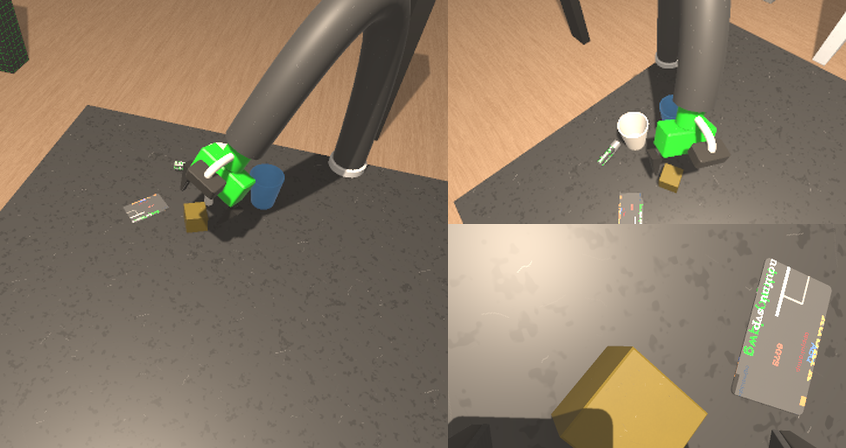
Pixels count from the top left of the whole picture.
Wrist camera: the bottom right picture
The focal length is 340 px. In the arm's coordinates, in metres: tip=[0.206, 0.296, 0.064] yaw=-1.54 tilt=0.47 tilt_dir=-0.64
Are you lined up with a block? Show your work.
Block: pixel (627, 419)
Where the gripper would land: (615, 428)
Offset right in the image ≈ 0.005 m
Offset up in the image ≈ 0.003 m
Image right, in the arm's axes = (cos(yaw), sin(yaw)) = (cos(-1.54), sin(-1.54)) = (0.031, -1.000)
Image up, in the arm's axes = (-sin(yaw), cos(yaw)) = (1.000, 0.031)
Move = offset right × image right + offset up × image up = 0.005 × (0.031, -1.000) + 0.003 × (1.000, 0.031) = (0.003, -0.005) m
New position = tip + move = (0.206, 0.296) + (0.003, -0.005) = (0.209, 0.291) m
Length of the move = √(0.003² + (-0.005)²) = 0.006 m
Lined up (within 0.02 m)? 0.006 < 0.02, so yes
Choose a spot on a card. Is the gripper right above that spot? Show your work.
Card: pixel (782, 337)
Where the gripper would land: (615, 428)
Offset right in the image ≈ 0.117 m
Offset up in the image ≈ 0.038 m
Image right, in the arm's axes = (cos(yaw), sin(yaw)) = (cos(-1.54), sin(-1.54)) = (0.031, -1.000)
Image up, in the arm's axes = (-sin(yaw), cos(yaw)) = (1.000, 0.031)
Move = offset right × image right + offset up × image up = 0.117 × (0.031, -1.000) + 0.038 × (1.000, 0.031) = (0.042, -0.116) m
New position = tip + move = (0.206, 0.296) + (0.042, -0.116) = (0.248, 0.180) m
Length of the move = √(0.042² + (-0.116)²) = 0.123 m
Lined up (within 0.02 m)? 0.123 ≥ 0.02, so no
